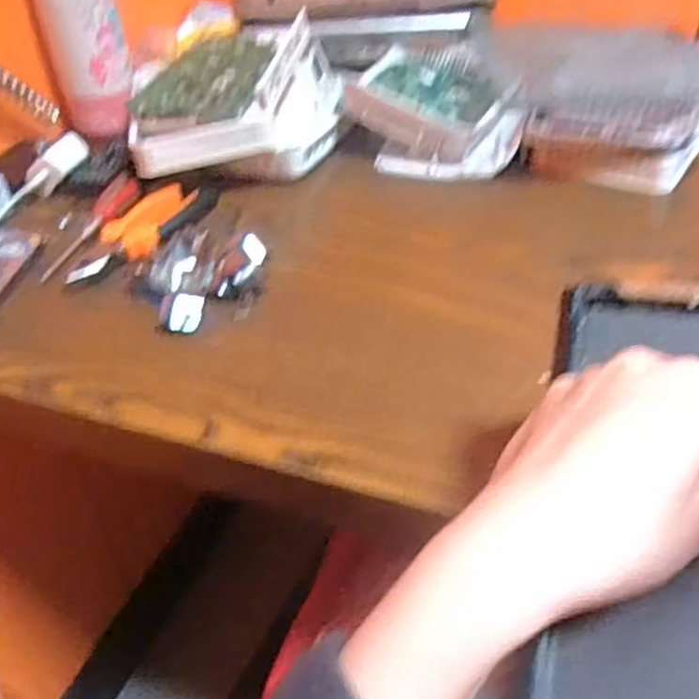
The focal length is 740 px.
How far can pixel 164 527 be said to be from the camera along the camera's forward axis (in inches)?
43.16

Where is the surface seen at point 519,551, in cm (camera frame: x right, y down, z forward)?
(5.0, 6.0, 22.0)

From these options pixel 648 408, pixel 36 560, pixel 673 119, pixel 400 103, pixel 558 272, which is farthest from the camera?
pixel 36 560

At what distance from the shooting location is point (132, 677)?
1039 millimetres

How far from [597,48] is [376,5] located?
21.1 cm

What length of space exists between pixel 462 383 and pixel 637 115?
281 mm

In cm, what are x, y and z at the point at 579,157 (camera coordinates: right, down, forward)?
(18.2, -15.2, 59.5)

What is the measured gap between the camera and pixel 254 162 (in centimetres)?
61.7

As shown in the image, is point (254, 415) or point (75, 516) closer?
point (254, 415)

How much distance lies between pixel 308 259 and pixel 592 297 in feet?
0.90

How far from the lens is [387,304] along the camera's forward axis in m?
0.49

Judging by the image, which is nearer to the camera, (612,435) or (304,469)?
(612,435)

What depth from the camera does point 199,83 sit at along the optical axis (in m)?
0.61

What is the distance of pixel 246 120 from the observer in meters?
0.59

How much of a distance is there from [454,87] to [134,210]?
330 millimetres

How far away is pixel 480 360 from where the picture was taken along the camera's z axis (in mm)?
438

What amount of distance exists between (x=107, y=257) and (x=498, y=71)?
1.397 ft

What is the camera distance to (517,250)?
528mm

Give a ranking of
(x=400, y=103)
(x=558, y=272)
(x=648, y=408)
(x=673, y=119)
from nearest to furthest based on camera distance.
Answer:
1. (x=648, y=408)
2. (x=558, y=272)
3. (x=673, y=119)
4. (x=400, y=103)

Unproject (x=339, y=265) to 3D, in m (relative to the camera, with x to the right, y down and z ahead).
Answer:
(-0.007, -0.060, 0.529)

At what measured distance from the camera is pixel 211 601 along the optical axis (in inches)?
45.68

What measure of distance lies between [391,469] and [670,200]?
0.36 m
